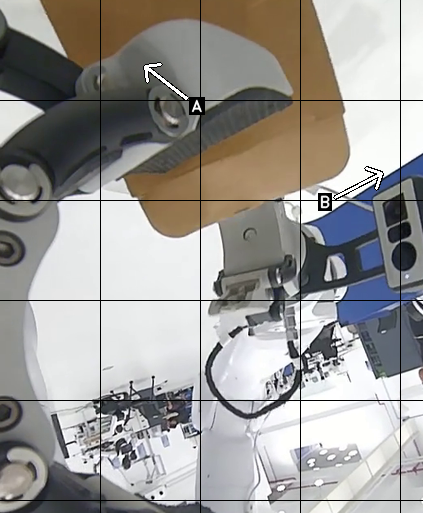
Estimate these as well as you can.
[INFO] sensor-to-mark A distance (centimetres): 8.5
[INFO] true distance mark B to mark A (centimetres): 52.5
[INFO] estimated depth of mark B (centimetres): 54.0
